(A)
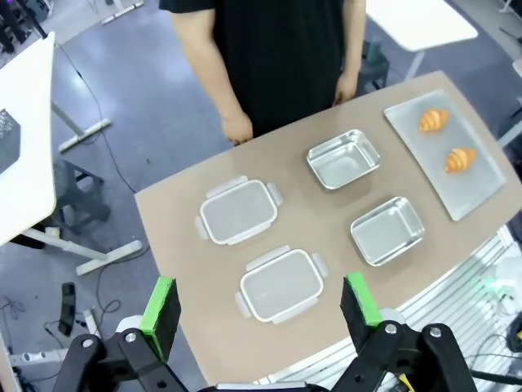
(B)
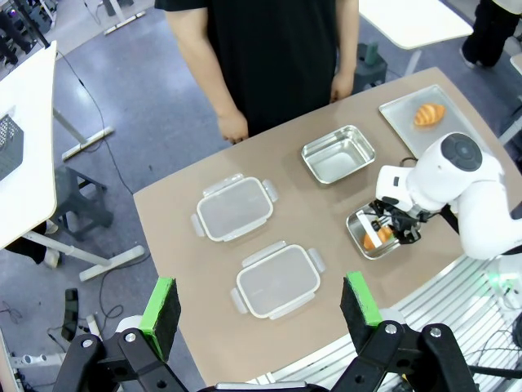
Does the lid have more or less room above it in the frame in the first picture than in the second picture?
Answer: More
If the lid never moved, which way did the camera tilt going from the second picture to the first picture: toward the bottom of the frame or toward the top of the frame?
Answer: Toward the top of the frame
